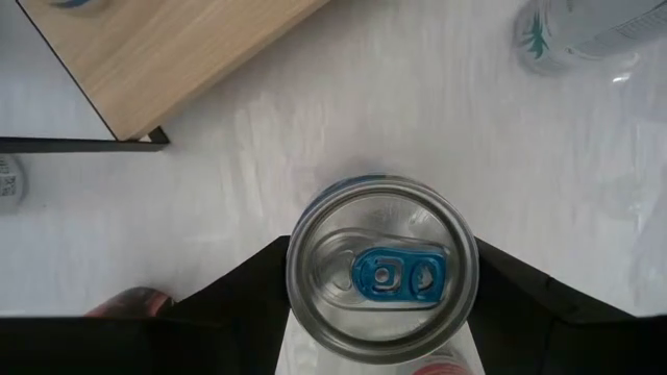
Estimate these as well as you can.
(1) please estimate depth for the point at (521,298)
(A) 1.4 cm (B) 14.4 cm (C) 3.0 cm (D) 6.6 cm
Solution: D
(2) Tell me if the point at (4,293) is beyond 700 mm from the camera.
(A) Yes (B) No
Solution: B
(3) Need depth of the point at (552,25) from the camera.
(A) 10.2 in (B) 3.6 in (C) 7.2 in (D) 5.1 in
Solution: C
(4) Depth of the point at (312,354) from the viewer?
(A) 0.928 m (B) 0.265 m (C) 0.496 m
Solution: B
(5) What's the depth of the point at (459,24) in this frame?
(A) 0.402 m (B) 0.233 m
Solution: B
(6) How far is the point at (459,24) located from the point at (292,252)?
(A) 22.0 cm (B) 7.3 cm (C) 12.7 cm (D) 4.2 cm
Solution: A
